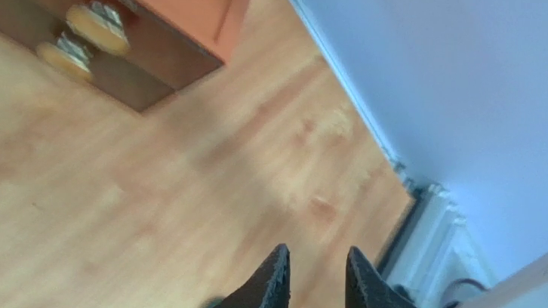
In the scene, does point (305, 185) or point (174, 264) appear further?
point (305, 185)

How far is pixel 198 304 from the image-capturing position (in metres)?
0.47

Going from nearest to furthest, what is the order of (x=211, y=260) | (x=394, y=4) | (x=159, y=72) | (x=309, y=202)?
(x=159, y=72)
(x=211, y=260)
(x=309, y=202)
(x=394, y=4)

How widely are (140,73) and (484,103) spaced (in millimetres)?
472

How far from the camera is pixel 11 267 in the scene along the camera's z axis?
387 mm

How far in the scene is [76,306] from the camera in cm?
40.7

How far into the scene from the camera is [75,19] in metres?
0.36

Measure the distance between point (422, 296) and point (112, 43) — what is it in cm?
53.9

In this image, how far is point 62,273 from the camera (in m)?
0.41

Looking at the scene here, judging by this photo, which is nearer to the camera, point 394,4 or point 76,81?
point 76,81

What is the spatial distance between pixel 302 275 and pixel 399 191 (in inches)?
9.23

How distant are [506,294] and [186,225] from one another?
0.31m

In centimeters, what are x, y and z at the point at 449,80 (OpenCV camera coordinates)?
(24.6, -10.3, 67.5)

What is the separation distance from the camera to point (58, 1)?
36.2cm

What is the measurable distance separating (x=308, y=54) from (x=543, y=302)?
0.41 meters

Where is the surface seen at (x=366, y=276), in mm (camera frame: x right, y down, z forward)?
(22, 29, 113)

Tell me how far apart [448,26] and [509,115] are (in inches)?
5.91

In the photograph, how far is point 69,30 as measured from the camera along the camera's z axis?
38.8cm

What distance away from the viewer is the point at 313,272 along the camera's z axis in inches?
22.59

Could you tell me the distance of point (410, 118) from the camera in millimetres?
745

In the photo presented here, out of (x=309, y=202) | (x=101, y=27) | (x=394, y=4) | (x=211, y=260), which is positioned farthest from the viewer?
(x=394, y=4)

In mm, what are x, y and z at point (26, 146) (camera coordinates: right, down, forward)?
(-199, -5, 417)

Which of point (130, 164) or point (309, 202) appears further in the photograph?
point (309, 202)
